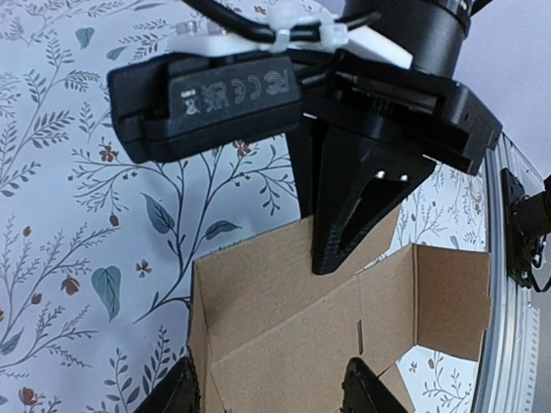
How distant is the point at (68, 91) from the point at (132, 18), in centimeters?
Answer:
11.2 cm
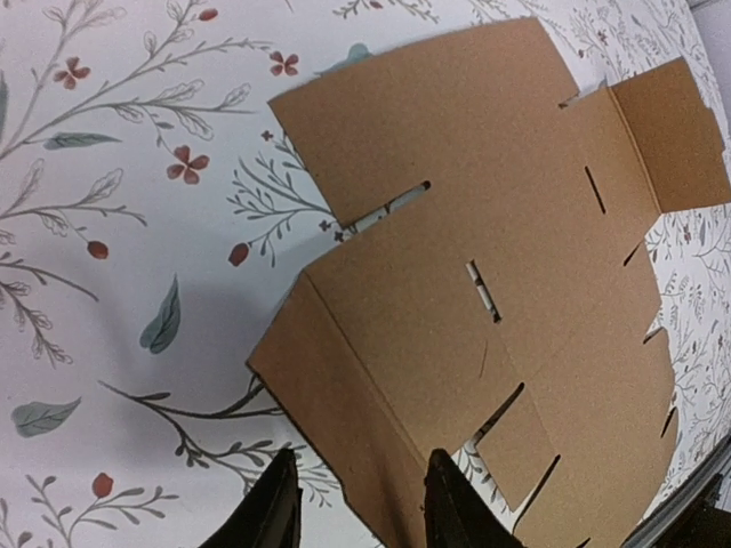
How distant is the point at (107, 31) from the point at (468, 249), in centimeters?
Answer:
17.4 cm
